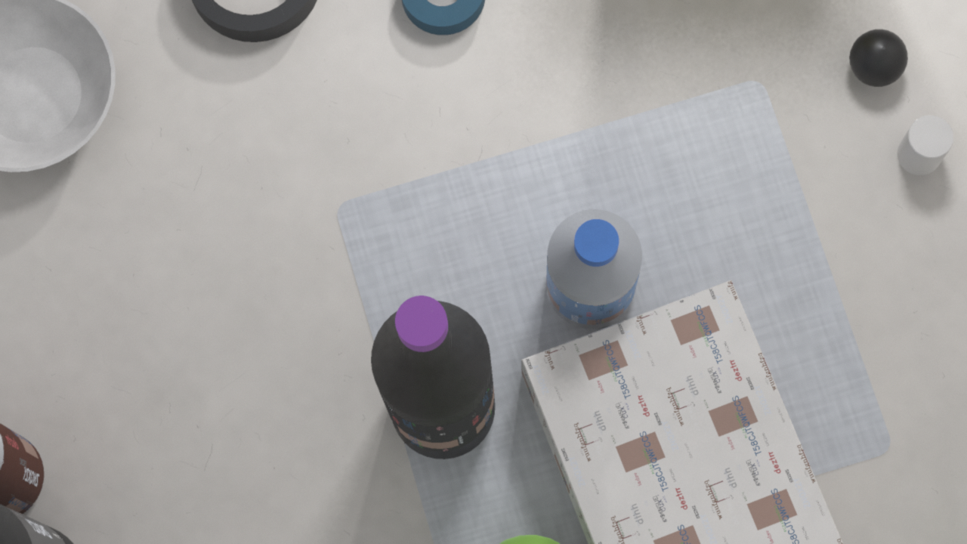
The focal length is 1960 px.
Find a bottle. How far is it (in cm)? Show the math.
Location: (435, 377)
Edges: (376, 383), (491, 370)
Size in pixels = sqrt((491 - 376)**2 + (383 - 370)**2) = 116 px
True size ~ 7.3 cm
Depth = focal length * true size / size in pixels = 1960 * 7.3 / 116 = 123.3 cm
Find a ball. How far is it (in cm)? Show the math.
Location: (878, 57)
Edges: (852, 71), (904, 45)
Size in pixels = sqrt((904 - 852)**2 + (71 - 45)**2) = 58 px
True size ~ 4.2 cm
Depth = focal length * true size / size in pixels = 1960 * 4.2 / 58 = 141.9 cm
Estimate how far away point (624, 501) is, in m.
1.350
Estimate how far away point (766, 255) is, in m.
1.447
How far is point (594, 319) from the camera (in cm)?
140.4
